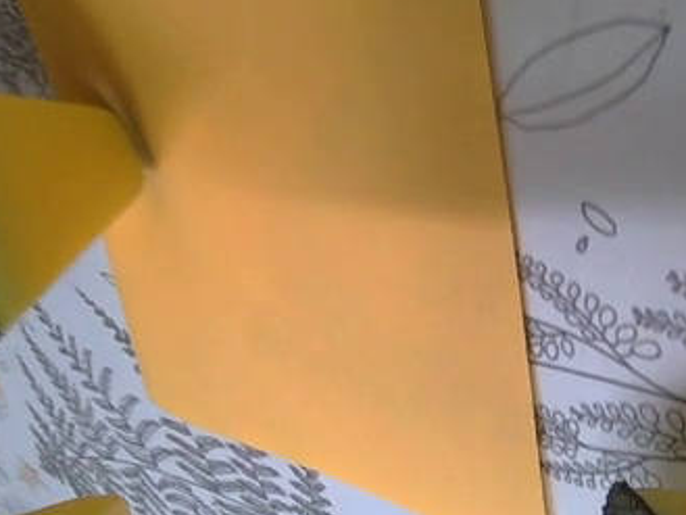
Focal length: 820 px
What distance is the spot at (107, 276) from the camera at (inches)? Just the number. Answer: 6.8
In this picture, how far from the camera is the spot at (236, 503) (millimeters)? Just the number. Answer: 182
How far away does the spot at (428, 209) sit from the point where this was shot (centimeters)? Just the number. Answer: 10.1
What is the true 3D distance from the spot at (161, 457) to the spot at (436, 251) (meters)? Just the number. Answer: 0.120
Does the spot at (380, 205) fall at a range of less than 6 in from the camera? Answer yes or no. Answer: yes
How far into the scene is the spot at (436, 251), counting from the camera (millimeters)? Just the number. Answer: 104
